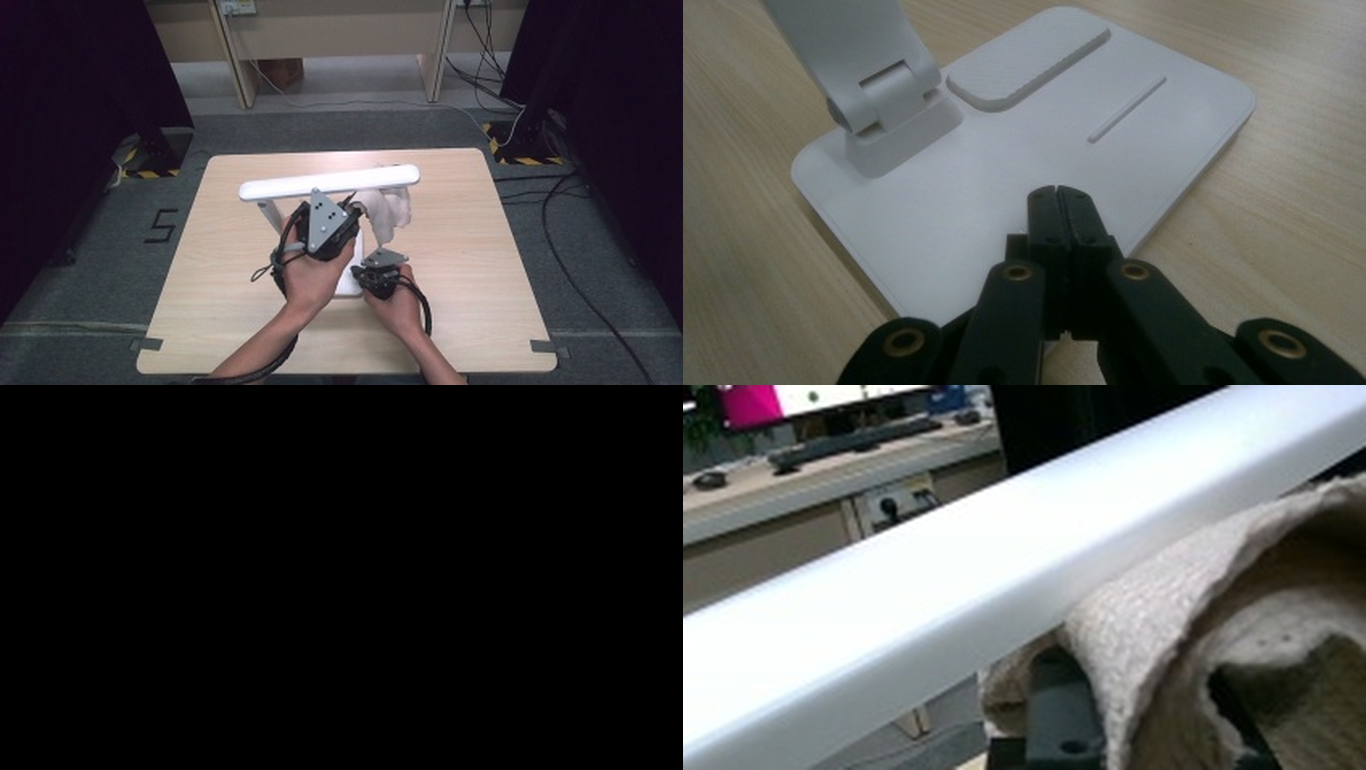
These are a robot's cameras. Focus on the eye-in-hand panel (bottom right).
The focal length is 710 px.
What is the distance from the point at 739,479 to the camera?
1.670 meters

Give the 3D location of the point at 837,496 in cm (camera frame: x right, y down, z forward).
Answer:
(-41.9, -17.8, 162.8)

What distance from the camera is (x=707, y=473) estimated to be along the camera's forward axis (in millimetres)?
1722

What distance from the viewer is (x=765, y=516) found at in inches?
60.93

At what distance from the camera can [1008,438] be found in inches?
60.30

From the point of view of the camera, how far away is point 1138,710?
0.069 metres

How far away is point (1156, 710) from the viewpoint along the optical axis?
0.073m

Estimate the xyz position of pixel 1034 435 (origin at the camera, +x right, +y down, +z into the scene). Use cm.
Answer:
(2.3, -30.2, 154.9)

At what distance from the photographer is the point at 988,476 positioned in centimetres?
183.8

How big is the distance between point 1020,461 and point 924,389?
0.625 metres

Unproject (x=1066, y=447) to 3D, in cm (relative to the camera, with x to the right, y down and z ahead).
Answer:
(9.5, -28.1, 158.1)

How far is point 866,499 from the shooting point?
1.680 metres

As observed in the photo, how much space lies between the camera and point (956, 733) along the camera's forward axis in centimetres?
190.5
